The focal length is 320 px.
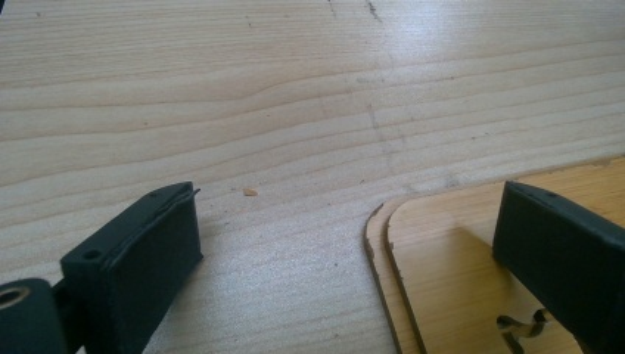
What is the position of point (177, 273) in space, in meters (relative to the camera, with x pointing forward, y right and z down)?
(0.076, -0.032, 0.023)

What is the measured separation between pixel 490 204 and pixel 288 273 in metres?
0.07

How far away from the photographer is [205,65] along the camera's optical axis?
0.14 m

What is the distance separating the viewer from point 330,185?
4.44 inches

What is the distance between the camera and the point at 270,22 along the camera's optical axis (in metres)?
0.15

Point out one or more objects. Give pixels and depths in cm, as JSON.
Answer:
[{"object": "wooden mat", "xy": [472, 258], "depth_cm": 9.8}]

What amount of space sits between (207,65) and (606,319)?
0.478 ft

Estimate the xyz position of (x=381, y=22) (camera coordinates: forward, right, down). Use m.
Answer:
(0.160, 0.034, -0.077)

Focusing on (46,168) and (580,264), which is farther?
(46,168)

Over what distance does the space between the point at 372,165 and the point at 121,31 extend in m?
0.12

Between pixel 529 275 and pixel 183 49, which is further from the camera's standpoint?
pixel 183 49

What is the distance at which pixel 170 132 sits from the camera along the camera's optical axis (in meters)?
0.12

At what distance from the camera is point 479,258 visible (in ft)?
0.32

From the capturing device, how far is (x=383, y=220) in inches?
4.10

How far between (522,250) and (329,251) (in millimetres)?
52

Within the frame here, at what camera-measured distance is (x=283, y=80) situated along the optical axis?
5.32 inches

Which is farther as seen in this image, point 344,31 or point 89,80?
point 344,31

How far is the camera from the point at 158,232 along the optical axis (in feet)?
0.22
